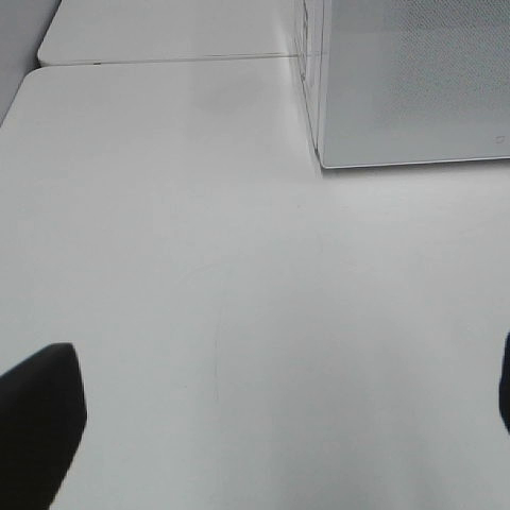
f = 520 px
Does the extended centerline of the gripper come within 2 in of the microwave at x=410, y=80?
No
How far away along the pointing direction is the microwave at x=410, y=80 from the gripper fingertips, in inches? Number only.
14.3
